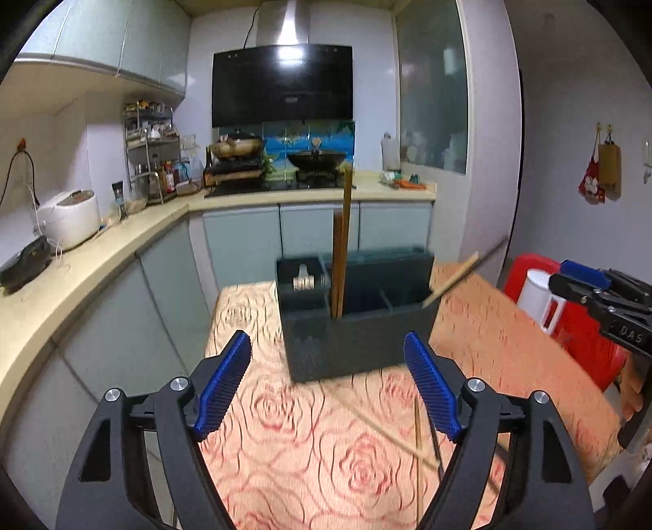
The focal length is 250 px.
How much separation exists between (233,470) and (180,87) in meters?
1.809

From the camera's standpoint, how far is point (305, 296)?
264 millimetres

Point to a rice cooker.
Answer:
(69, 218)

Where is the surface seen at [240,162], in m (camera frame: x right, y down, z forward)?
(-0.423, -0.535, 1.116)

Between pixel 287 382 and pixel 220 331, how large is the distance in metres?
0.175

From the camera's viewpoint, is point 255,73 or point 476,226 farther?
point 255,73

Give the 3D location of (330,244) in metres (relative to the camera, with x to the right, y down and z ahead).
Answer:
(0.022, -0.125, 1.190)

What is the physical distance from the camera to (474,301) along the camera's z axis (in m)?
0.493

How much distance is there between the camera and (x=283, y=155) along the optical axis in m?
1.470

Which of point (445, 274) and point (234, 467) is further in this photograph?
point (445, 274)

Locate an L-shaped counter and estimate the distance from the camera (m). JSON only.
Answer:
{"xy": [122, 232], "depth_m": 0.676}

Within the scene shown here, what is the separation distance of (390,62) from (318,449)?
1947 millimetres

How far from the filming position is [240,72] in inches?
42.26

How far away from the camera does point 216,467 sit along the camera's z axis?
0.204 meters

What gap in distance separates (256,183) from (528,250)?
231.0 centimetres

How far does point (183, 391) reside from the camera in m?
0.066

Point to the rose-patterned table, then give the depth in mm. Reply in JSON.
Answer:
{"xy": [285, 428], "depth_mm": 264}

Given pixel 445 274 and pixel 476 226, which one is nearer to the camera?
pixel 445 274

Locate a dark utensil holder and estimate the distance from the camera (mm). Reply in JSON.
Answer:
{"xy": [359, 326], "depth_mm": 294}

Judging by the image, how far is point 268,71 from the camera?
3.603 feet

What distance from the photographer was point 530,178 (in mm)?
1578
